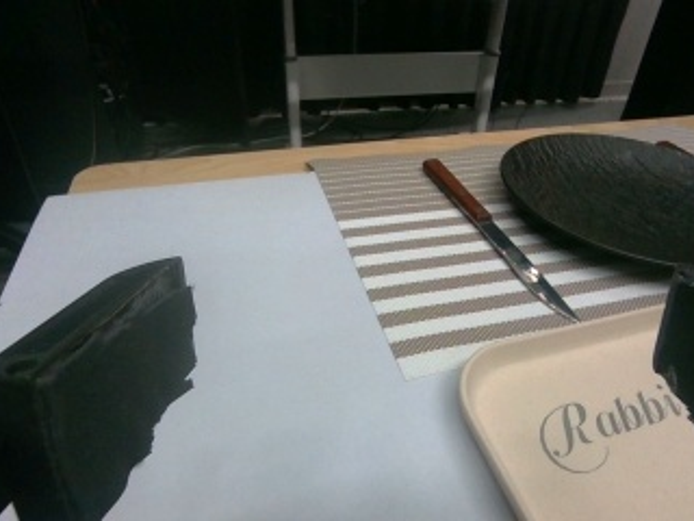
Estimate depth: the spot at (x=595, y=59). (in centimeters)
~236.0 cm
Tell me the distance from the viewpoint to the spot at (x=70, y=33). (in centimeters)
~119.2 cm
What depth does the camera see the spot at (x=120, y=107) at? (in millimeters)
~1620 mm
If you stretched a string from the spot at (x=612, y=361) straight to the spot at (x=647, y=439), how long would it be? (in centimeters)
~4.5 cm
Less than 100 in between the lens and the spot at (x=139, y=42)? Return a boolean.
true
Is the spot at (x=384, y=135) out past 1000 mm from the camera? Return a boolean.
true
